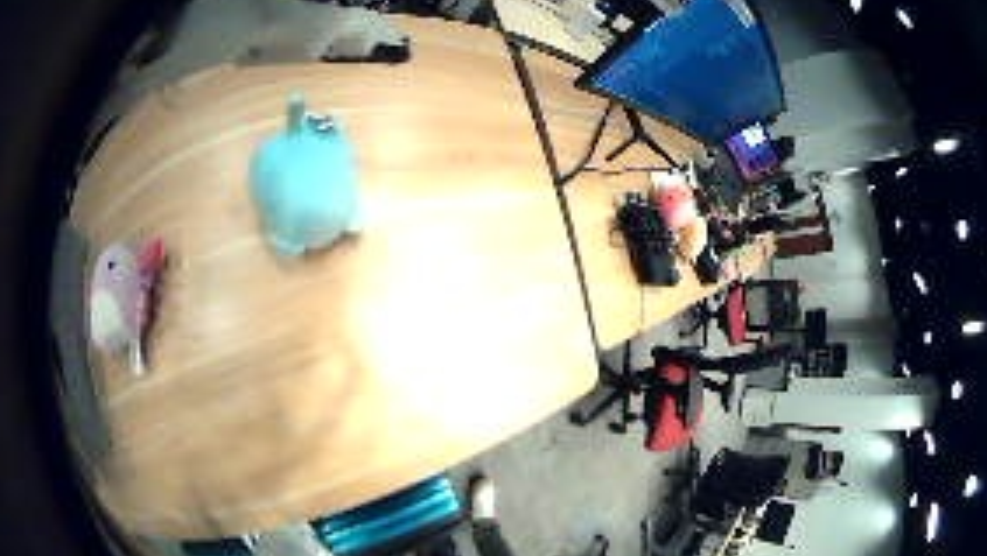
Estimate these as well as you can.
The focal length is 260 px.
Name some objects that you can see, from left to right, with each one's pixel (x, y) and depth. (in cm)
- black electronic device: [649, 239]; 54.3 cm
- red office chair: [673, 393]; 87.0 cm
- pink plush toy: [673, 194]; 59.5 cm
- black electronic device: [708, 264]; 73.7 cm
- red office chair: [729, 312]; 163.9 cm

